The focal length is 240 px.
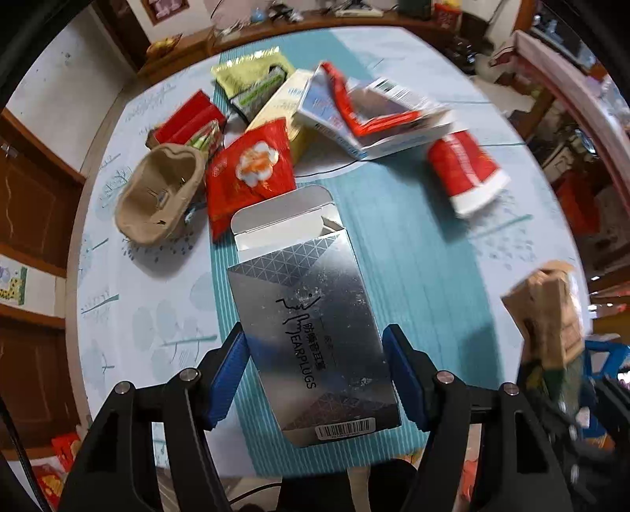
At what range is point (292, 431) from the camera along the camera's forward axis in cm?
9.6

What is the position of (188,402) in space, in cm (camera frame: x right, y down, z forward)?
(-4.0, 4.3, 6.1)

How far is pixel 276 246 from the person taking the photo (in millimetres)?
110

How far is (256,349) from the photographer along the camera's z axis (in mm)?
103

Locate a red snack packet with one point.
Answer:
(252, 173)

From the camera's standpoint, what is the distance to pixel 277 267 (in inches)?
4.19

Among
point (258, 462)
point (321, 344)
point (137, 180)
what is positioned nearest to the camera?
point (321, 344)

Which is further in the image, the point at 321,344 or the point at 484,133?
the point at 484,133

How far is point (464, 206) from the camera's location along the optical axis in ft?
0.474

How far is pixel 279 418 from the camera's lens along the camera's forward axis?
0.320 feet

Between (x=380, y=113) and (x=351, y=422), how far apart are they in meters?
0.227

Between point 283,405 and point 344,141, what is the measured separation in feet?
0.599

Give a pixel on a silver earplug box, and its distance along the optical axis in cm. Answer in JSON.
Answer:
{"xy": [315, 315], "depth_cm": 10.2}

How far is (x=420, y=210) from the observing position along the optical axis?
0.175 metres

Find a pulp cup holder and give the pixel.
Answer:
(158,197)

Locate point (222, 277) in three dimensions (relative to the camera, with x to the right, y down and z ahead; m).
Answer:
(-0.070, 0.009, 0.176)

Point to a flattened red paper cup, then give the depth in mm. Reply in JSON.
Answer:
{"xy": [465, 169], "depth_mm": 144}

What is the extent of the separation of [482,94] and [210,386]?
41.8cm

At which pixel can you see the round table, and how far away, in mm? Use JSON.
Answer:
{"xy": [138, 315], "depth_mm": 174}

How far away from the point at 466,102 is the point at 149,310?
0.416 m

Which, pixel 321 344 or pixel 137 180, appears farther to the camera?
pixel 137 180

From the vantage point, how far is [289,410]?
0.319 feet
